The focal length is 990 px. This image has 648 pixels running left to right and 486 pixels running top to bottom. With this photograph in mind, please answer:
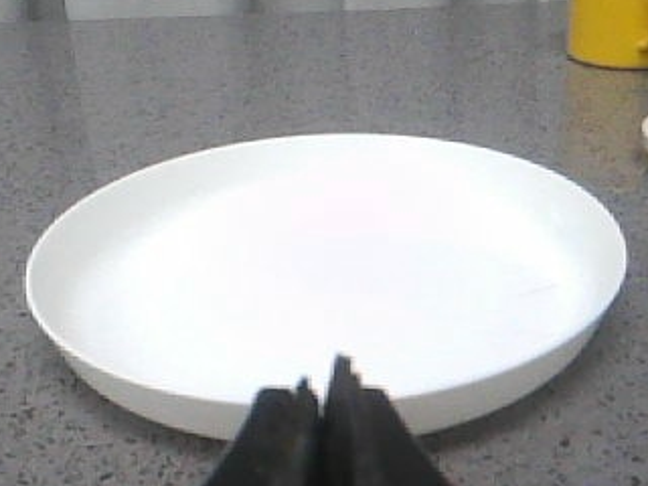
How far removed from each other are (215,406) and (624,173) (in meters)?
0.241

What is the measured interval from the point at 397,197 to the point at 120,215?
4.21 inches

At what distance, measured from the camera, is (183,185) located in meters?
0.388

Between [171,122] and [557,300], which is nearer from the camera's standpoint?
[557,300]

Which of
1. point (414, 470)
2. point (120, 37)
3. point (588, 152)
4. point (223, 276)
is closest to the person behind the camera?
point (414, 470)

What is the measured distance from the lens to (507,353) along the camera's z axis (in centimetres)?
28.8

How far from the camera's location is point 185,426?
25.4cm

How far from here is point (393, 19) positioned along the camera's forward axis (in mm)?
687

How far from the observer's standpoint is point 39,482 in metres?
0.246

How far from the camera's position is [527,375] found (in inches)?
10.00

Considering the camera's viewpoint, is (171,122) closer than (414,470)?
No

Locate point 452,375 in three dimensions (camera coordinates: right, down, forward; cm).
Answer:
(3.6, 3.7, 27.8)

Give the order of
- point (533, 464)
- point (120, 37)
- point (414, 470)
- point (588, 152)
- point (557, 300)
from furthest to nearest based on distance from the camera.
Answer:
point (120, 37) → point (588, 152) → point (557, 300) → point (533, 464) → point (414, 470)

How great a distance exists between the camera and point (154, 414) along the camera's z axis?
25.6 cm

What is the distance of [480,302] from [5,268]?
0.171m

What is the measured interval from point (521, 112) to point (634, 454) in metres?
0.276

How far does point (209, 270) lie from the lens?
0.347 metres

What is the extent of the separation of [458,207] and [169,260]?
0.362 feet

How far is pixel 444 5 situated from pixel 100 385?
20.54 inches

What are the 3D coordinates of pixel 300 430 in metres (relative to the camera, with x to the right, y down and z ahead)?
(-0.002, 0.020, 0.104)

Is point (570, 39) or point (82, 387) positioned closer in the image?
point (82, 387)

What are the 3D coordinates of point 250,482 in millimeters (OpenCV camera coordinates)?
(-7, 22, 91)

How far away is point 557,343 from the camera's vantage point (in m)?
0.253
